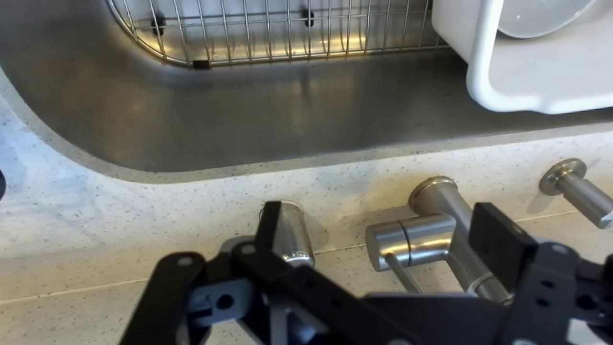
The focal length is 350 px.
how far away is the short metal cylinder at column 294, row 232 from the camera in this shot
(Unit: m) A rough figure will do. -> 0.33 m
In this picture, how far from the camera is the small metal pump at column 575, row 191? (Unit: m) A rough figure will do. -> 0.39 m
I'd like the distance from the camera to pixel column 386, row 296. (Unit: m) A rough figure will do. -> 0.10 m
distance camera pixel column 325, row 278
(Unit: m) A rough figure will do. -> 0.09 m
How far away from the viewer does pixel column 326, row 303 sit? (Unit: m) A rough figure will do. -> 0.08 m
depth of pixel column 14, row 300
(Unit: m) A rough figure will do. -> 0.36 m
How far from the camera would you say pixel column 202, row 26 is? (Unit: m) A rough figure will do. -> 0.45 m
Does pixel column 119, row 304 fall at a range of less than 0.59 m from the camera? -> yes
